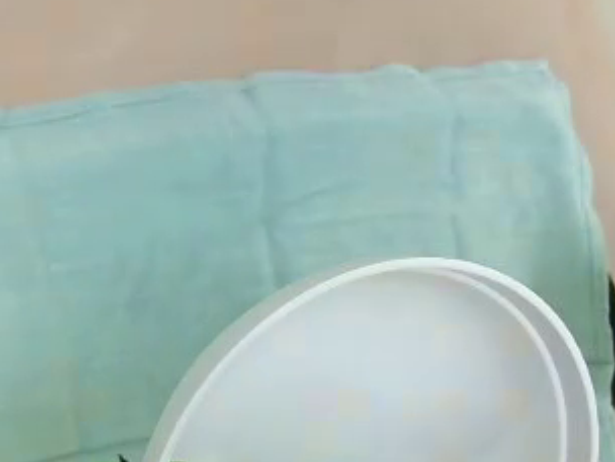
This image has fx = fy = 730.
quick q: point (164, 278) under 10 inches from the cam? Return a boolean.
False
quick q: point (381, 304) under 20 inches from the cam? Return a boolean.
True
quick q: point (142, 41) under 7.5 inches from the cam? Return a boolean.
False
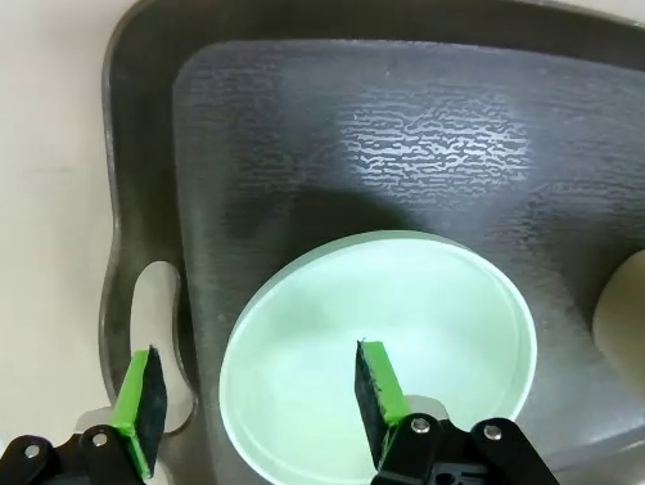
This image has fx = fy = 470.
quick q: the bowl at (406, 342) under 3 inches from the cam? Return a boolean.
False
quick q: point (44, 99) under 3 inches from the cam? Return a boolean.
False
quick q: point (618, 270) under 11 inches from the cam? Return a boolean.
True
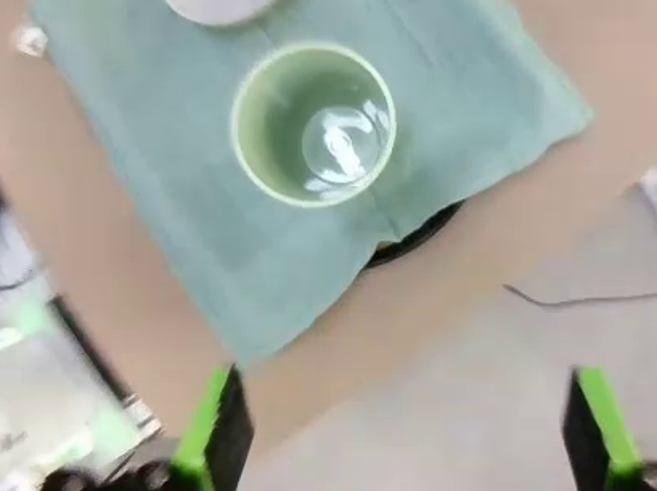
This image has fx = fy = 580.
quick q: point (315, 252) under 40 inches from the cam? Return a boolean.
True
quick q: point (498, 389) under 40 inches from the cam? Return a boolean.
False
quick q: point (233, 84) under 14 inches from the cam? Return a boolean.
False
